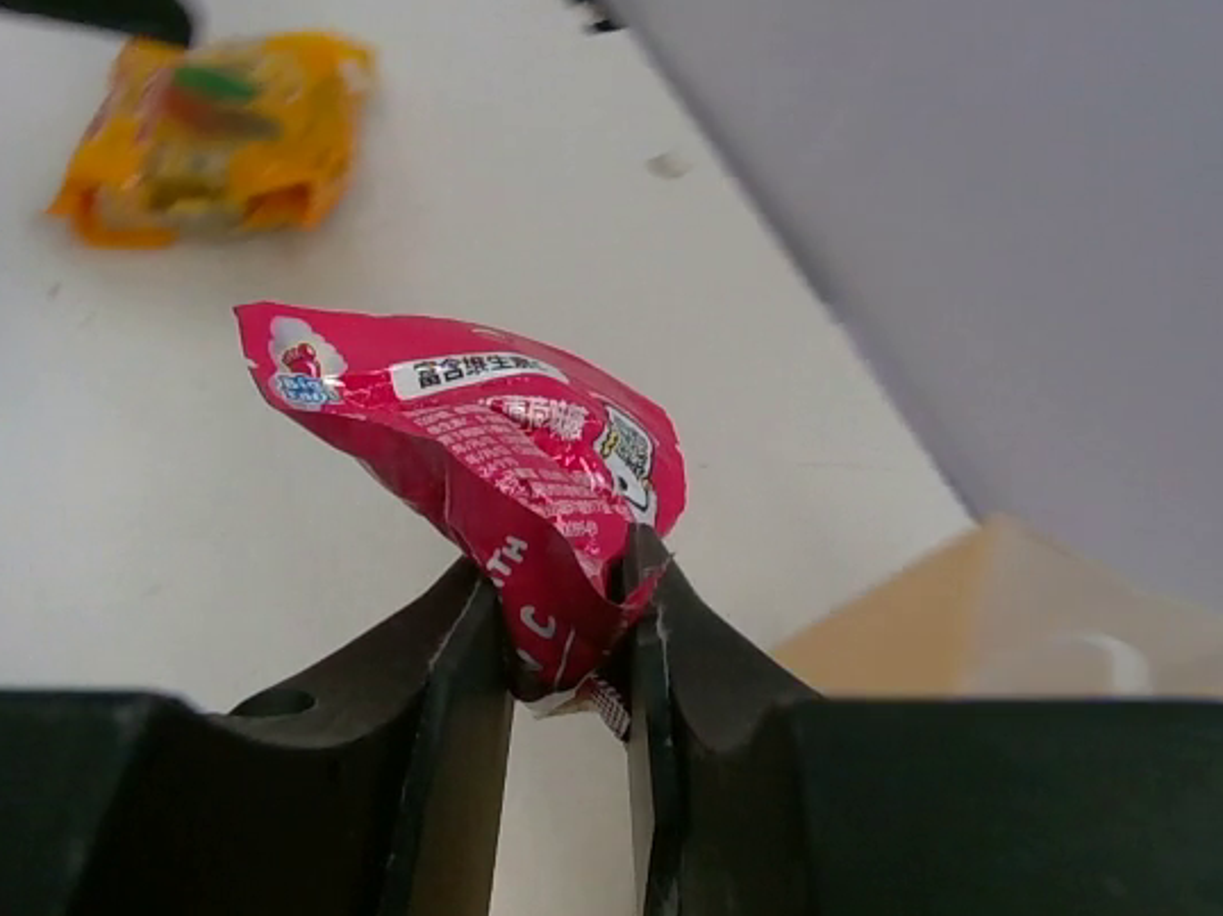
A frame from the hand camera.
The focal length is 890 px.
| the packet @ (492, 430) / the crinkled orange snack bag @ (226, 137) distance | 47.2 cm |
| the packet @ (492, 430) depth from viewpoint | 11.9 cm |
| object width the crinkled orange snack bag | 15.7 cm |
